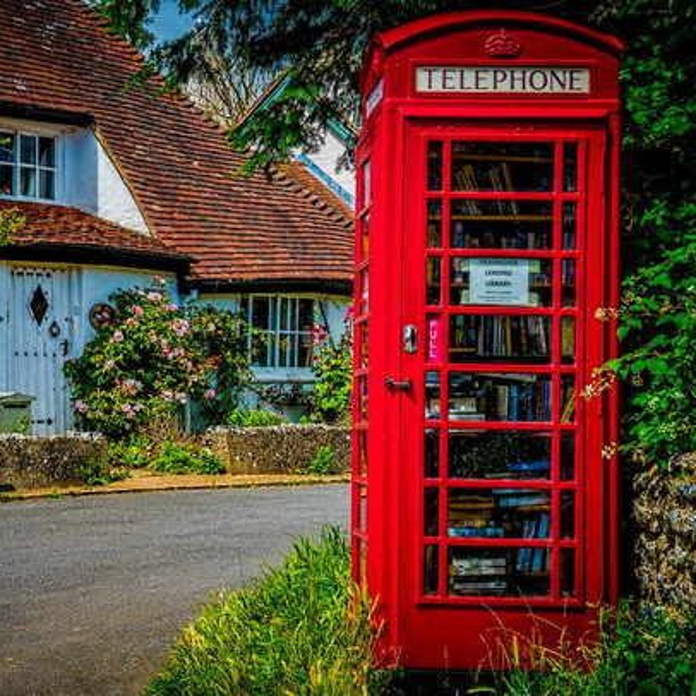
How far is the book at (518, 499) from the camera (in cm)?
482.4
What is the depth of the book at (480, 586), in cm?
480.9
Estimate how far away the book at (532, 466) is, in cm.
480.1
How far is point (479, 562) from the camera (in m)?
4.82
